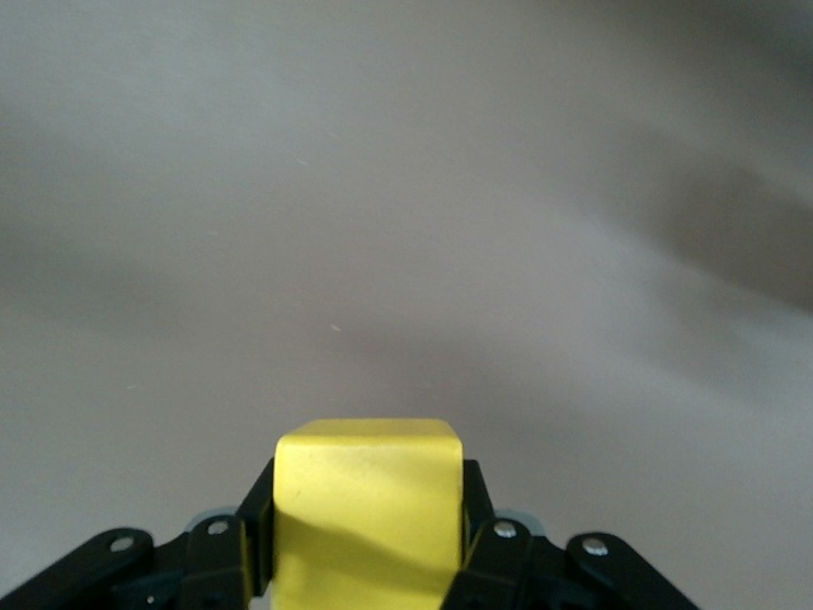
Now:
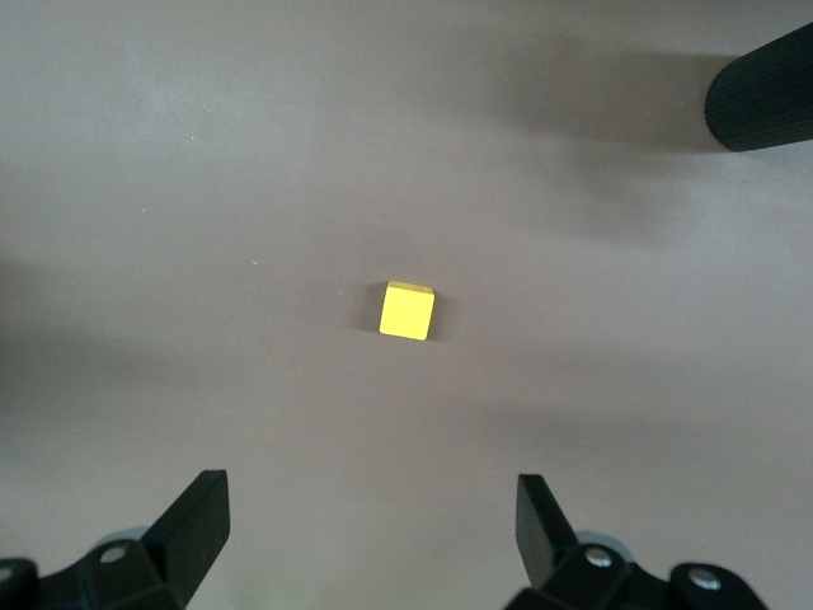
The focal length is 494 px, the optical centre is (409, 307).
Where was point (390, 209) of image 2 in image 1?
[511, 302]
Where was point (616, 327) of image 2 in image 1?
[696, 476]
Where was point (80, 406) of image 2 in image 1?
[59, 443]
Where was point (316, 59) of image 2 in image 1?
[482, 112]
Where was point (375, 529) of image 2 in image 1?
out of view
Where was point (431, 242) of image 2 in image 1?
[542, 349]
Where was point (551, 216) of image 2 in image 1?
[672, 352]
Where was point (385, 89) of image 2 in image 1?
[547, 170]
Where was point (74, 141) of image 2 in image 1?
[149, 119]
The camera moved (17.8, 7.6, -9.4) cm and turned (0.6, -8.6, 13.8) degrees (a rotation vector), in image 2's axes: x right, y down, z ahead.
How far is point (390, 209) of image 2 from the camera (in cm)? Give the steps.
Match in image 1: (511, 302)
Lens distortion: small
With the camera's turn undone = (511, 302) rotated by (-0.6, 8.6, -13.8) degrees = (587, 273)
Disparity in x = 587 - 390 = 197 px
Pixels from centre = 587 - 409 = 178 px
Depth = (focal length * move right - pixels from centre * move ahead) / disparity = (494 * 17.8 - 178 * (-9.4)) / 197 = (8793.2 - (-1673.2)) / 197 = 10466.4 / 197 = 53.1 cm
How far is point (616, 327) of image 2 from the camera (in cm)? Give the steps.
Match in image 1: (696, 476)
Lens distortion: small
With the camera's turn undone = (696, 476) rotated by (-0.6, 8.6, -13.8) degrees = (845, 410)
Disparity in x = 845 - 616 = 229 px
Pixels from centre = 845 - 409 = 436 px
Depth = (focal length * move right - pixels from centre * move ahead) / disparity = (494 * 17.8 - 436 * (-9.4)) / 229 = (8793.2 - (-4098.4)) / 229 = 12891.6 / 229 = 56.3 cm
